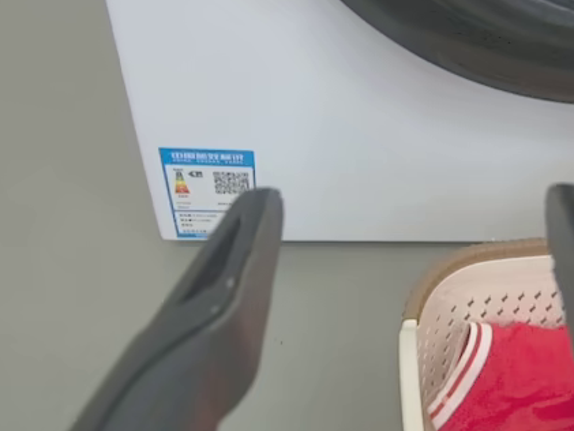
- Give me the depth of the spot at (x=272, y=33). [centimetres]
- roughly 49.1 cm
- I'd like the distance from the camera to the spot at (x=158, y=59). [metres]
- roughly 0.530 m
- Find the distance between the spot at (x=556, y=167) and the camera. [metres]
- roughly 0.555 m
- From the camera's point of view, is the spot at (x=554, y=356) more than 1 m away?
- no
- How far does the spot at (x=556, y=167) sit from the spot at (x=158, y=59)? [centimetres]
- roughly 33.7 cm
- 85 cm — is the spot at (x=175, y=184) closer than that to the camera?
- yes
